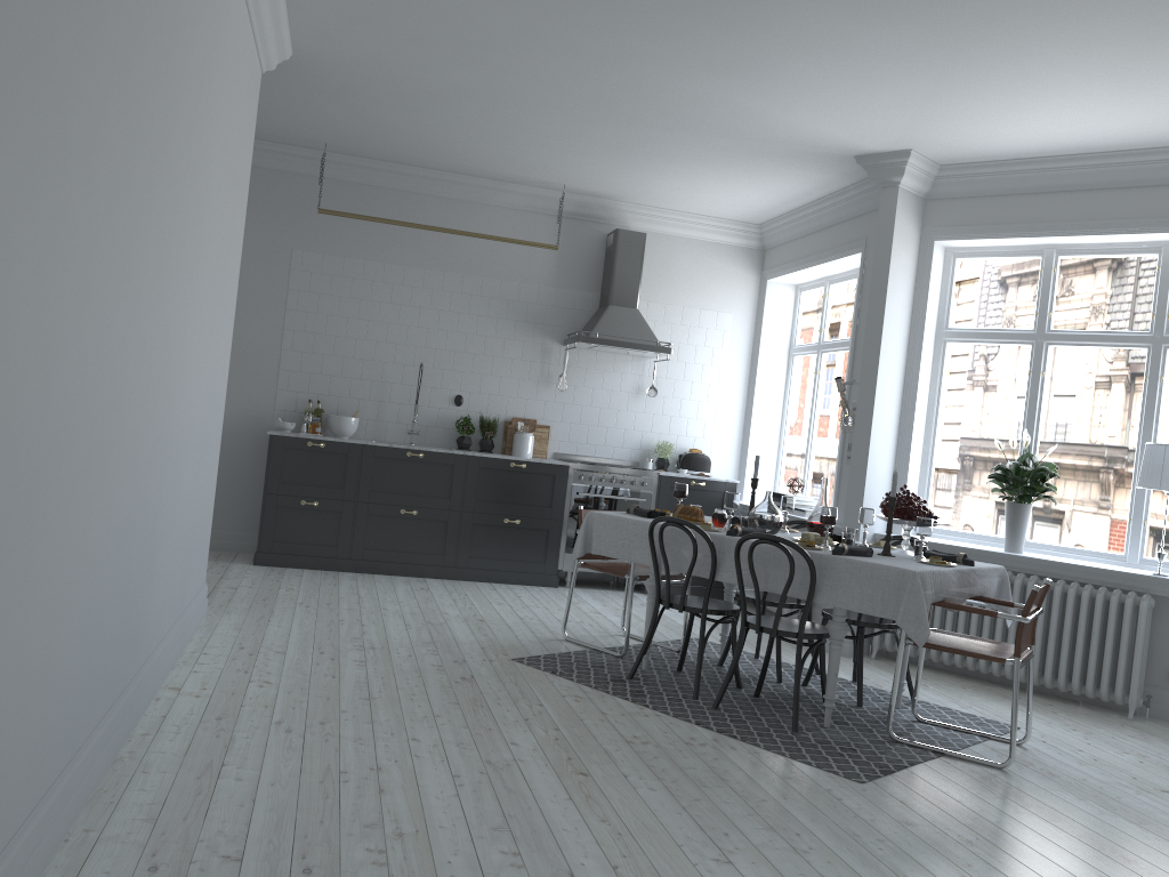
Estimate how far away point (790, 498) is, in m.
8.362
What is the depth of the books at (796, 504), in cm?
837.9
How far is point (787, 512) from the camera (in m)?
5.856
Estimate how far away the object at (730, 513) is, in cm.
553.9
